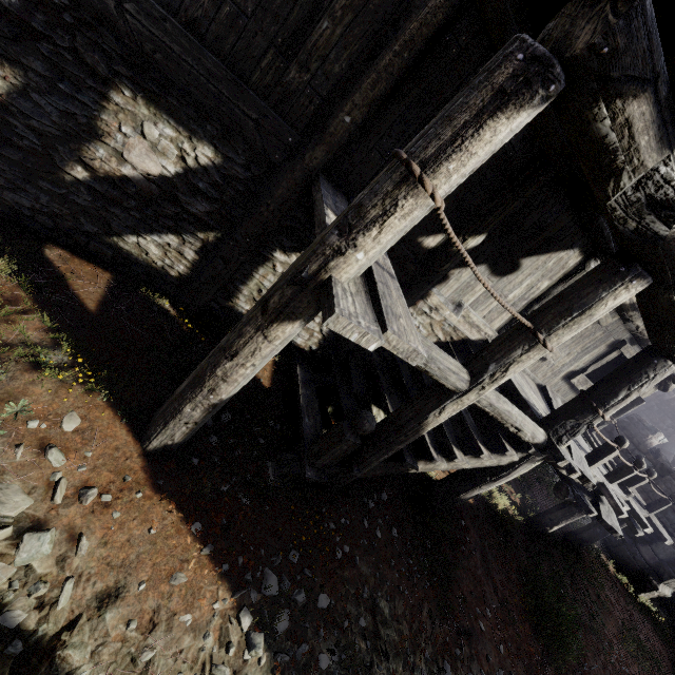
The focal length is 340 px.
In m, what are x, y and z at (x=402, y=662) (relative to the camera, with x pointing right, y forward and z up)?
(0.76, 3.98, -3.84)

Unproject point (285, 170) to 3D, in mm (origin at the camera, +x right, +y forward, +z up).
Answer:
(-624, 4031, 1997)

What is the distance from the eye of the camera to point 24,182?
12.1 ft

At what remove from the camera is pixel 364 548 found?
458 centimetres

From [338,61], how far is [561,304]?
3.37 meters

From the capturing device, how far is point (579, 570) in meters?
9.00

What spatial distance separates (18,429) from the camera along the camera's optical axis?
9.38 feet

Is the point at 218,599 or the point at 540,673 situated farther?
the point at 540,673

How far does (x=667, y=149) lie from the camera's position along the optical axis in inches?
90.3

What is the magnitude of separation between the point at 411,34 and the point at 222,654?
5.98m

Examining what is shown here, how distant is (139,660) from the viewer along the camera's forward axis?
8.26 feet

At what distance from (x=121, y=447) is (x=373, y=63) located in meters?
4.65

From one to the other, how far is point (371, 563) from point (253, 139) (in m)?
5.48

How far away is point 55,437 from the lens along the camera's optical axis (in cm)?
301

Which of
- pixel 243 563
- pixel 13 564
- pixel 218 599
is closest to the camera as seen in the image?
pixel 13 564

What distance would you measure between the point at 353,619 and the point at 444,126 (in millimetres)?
4927

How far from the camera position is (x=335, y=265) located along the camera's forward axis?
2.45 m

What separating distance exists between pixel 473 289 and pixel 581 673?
296 inches

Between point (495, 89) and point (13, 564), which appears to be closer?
point (495, 89)

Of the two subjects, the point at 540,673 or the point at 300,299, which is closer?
the point at 300,299

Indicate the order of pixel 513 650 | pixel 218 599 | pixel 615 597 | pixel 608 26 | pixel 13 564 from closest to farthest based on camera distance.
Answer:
1. pixel 608 26
2. pixel 13 564
3. pixel 218 599
4. pixel 513 650
5. pixel 615 597

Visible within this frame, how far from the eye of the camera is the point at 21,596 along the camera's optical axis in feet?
7.63

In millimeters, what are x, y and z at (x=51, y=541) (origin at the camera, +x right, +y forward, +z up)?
(-2159, 2545, -1539)
